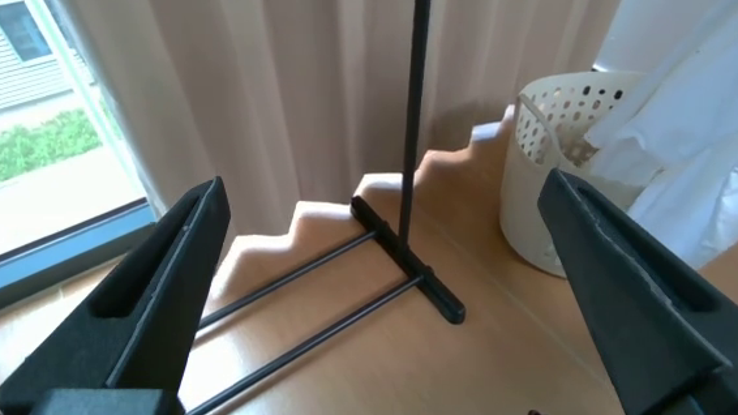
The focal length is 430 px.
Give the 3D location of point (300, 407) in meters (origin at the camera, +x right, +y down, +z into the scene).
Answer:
(-0.125, 0.363, 0.771)

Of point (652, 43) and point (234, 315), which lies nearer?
point (234, 315)

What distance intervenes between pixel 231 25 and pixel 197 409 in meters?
0.660

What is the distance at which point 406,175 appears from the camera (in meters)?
0.793

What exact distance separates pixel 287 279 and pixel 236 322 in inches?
5.54

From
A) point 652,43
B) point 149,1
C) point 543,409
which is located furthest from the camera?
point 652,43

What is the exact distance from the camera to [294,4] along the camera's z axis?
0.712 meters

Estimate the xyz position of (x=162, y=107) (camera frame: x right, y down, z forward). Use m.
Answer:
(-0.320, -0.154, 0.647)

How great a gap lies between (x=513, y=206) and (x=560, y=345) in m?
0.292

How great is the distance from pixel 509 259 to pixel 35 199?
3.793 ft

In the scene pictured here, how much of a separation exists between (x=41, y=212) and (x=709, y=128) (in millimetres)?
1341

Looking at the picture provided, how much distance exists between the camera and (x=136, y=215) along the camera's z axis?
40.70 inches

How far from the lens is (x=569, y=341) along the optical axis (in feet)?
2.823

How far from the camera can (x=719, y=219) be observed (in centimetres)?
55.4

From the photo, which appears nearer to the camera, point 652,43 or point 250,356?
point 250,356

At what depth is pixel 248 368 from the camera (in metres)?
0.823

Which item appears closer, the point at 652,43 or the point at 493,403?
the point at 493,403

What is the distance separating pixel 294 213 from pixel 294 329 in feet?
1.110

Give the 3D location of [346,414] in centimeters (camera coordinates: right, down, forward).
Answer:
(-4.2, 36.9, 76.2)

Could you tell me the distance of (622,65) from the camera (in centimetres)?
146.1

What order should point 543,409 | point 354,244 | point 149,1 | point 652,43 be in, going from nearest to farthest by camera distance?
point 149,1 → point 543,409 → point 354,244 → point 652,43

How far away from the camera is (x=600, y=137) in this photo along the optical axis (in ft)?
2.228

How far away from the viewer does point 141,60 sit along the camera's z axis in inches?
23.02
